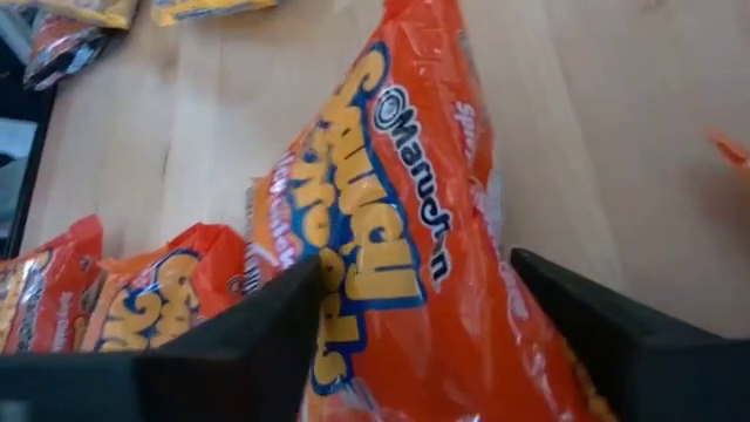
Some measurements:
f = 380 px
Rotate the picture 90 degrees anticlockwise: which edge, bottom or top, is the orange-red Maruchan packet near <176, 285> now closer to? Bottom.
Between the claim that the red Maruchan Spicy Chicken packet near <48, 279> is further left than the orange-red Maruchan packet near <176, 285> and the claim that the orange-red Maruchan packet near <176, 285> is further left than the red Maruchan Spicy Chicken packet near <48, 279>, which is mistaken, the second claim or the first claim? The second claim.
